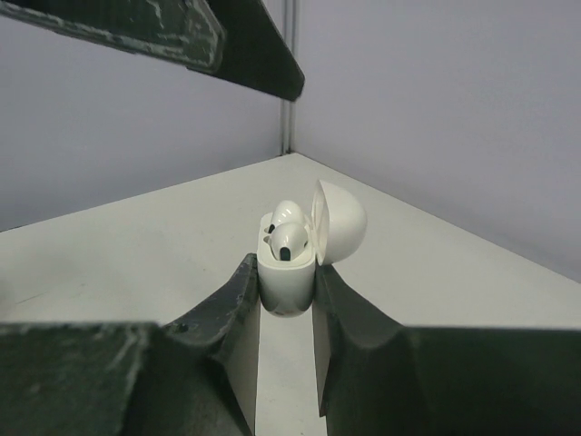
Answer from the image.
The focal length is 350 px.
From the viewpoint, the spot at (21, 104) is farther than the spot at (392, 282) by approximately 89 mm.
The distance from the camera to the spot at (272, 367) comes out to 384 mm.
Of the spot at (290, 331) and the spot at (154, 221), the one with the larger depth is the spot at (154, 221).
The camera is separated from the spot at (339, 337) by 72 mm.
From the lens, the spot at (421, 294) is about 491 mm away.
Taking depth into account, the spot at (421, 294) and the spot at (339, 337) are 459 mm apart.
